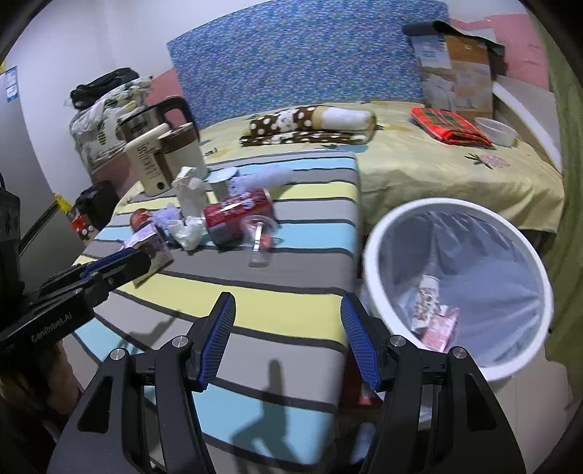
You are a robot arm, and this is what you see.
Q1. Could you estimate how far the point at 242,401 is from the camera?
A1. Approximately 5.4 inches

Q2. Could you estimate how far the point at 381,261 is from the camera?
A2. Approximately 9.2 inches

Q3. Could you estimate how far the point at 270,51 is from the camera?
A3. Approximately 40.8 inches

Q4. Could you estimate how far the point at 251,80 is from the camera?
A4. Approximately 47.1 inches

Q5. Could you estimate how far the point at 337,278 is from the camera?
A5. Approximately 8.3 inches

Q6. Could you estimate how far the point at 196,199 is from the camera?
A6. Approximately 12.2 inches

